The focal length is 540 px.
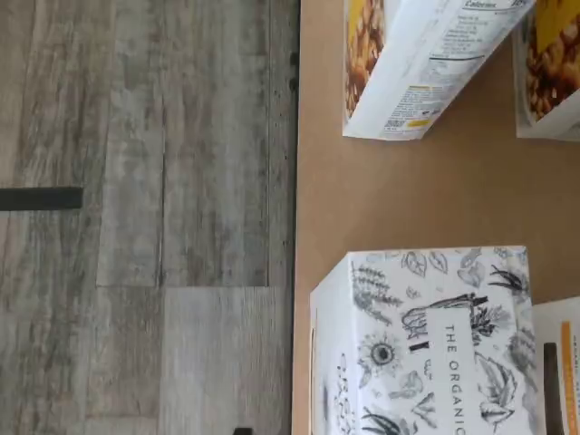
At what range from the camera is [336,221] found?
0.38 metres

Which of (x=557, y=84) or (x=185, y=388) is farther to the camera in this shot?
(x=185, y=388)

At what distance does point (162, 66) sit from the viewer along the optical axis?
1.552ft

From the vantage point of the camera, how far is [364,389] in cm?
18.1

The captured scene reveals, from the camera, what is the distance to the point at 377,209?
1.254 ft

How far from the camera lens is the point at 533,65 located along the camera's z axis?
37.7cm

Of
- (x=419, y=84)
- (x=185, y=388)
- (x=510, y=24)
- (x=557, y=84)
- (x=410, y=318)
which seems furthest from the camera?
(x=185, y=388)

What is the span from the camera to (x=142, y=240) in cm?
44.0

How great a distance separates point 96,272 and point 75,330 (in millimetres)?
46

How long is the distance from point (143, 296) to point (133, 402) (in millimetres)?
79

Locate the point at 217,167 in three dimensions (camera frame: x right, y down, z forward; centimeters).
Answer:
(-6.8, -5.1, 45.8)

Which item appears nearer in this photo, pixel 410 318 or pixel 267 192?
pixel 410 318

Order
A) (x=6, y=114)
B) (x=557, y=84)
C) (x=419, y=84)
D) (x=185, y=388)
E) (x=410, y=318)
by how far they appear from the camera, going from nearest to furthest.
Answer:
(x=410, y=318)
(x=419, y=84)
(x=557, y=84)
(x=185, y=388)
(x=6, y=114)

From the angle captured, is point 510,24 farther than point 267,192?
No

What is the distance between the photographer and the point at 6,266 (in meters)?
0.43

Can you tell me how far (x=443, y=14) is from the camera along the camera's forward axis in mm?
240

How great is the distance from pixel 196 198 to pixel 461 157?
21.2 cm

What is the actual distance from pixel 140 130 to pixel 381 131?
207 mm

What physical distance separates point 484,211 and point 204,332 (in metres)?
0.23

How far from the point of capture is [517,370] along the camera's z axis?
181mm

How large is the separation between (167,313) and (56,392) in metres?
0.10

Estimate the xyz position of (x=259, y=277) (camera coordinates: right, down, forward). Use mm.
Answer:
(-31, 41, 442)

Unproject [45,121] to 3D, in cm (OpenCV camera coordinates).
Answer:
(-20.9, -8.7, 45.6)
